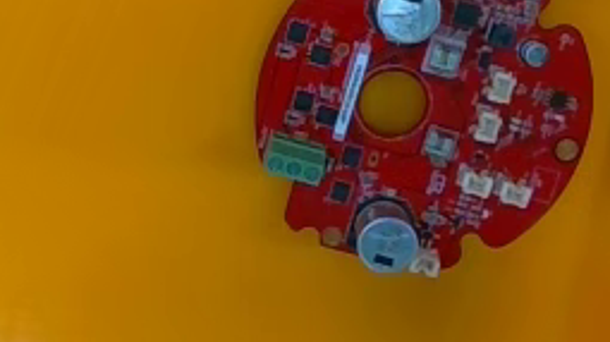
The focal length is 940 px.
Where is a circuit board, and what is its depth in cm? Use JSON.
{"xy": [505, 115], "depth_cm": 26.0}
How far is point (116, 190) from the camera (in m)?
0.269
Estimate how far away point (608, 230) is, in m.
0.277
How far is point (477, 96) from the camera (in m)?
0.259
